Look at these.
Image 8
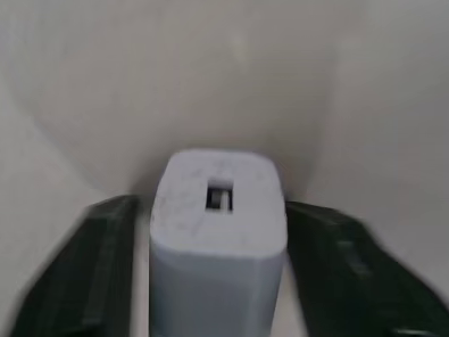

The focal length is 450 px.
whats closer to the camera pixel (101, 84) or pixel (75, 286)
Pixel (75, 286).
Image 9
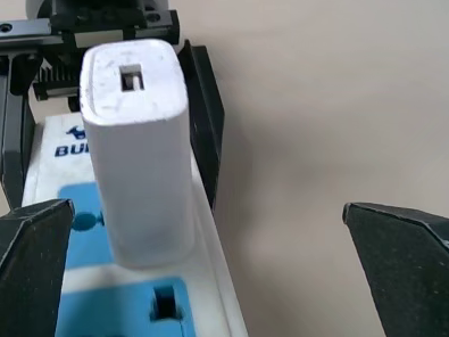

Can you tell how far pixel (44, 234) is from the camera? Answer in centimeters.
8.1 cm.
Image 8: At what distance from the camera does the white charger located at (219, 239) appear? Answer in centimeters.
8.0 cm.
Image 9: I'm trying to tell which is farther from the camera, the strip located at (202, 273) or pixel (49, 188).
Pixel (49, 188).
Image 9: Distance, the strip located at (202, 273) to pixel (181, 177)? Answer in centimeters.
2.7 cm.
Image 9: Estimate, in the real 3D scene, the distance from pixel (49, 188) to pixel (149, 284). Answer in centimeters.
5.1 cm.
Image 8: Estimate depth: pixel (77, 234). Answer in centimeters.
7.7 cm.
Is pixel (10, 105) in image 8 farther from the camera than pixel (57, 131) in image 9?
Nope.
